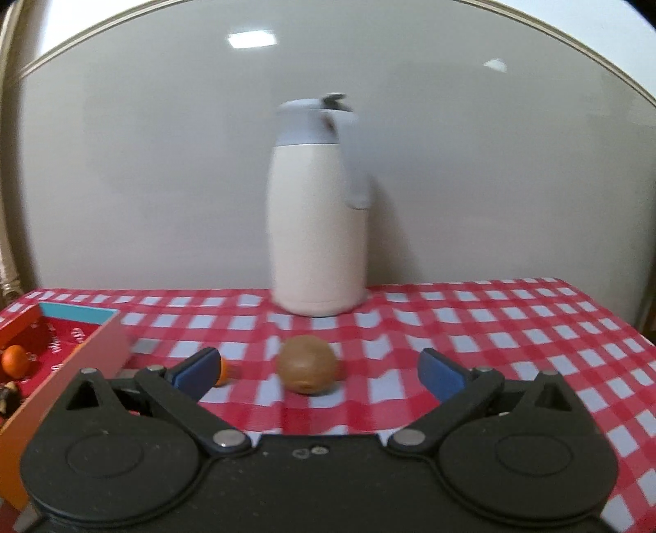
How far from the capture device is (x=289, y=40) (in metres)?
0.363

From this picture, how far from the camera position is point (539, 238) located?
47.2 centimetres

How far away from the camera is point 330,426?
213 mm

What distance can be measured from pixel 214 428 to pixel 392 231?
0.447 m

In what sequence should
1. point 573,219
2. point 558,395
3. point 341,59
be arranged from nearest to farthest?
point 558,395
point 341,59
point 573,219

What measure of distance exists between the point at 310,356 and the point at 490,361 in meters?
0.185

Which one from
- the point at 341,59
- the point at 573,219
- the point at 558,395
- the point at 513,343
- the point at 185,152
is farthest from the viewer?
the point at 573,219

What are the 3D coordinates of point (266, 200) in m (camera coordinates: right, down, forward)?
(-0.083, -0.118, 0.453)

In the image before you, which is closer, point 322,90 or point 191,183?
point 322,90

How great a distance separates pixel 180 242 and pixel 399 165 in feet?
1.235

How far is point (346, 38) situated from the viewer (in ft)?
1.189

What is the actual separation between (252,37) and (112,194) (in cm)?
35.9

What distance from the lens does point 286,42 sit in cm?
36.4

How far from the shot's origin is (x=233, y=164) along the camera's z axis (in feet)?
1.421

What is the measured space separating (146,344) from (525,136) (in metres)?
0.659

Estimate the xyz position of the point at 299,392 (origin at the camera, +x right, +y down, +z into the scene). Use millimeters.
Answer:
(-18, 94, 239)

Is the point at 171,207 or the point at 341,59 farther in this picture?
the point at 171,207

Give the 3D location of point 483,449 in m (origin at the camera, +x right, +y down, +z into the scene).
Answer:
(0.033, 0.034, 0.048)

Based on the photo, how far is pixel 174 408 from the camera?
64 mm

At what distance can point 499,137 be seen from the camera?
41.1cm

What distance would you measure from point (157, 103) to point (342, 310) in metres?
0.441

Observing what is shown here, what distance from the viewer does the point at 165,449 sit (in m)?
0.048

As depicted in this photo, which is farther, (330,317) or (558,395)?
(330,317)
